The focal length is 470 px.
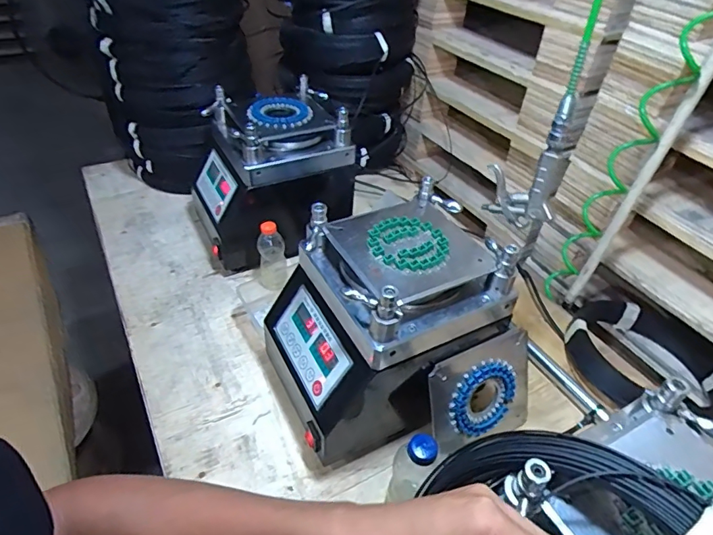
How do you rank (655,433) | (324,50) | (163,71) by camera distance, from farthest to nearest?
(324,50) > (163,71) > (655,433)

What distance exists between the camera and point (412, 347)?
0.554 metres

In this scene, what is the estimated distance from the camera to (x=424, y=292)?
1.785 ft

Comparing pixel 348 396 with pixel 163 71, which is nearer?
pixel 348 396

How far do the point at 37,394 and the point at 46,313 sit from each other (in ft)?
0.685

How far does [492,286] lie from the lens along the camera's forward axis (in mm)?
594

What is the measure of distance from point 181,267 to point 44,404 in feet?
1.250

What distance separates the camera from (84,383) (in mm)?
1245

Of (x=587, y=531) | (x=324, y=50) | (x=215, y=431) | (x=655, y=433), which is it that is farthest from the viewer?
(x=324, y=50)

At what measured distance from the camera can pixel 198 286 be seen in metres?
0.915

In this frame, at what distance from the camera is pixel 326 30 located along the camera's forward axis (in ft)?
3.495

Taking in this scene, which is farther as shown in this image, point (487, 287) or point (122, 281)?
point (122, 281)

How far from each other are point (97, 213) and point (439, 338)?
0.863 meters

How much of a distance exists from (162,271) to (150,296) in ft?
0.228

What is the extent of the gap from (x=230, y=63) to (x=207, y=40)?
0.120 meters

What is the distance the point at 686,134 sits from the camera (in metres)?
0.745

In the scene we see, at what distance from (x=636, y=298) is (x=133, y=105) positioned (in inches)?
43.53

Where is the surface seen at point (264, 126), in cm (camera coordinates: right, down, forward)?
(-16.6, -25.5, 84.9)

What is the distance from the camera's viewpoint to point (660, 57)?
724mm

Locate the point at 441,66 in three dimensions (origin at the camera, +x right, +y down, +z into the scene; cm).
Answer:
(23.2, -54.9, 128.7)

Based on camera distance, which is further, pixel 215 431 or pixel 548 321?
pixel 548 321

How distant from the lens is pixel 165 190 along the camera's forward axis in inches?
45.44

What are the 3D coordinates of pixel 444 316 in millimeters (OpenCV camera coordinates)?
(105, 59, 566)
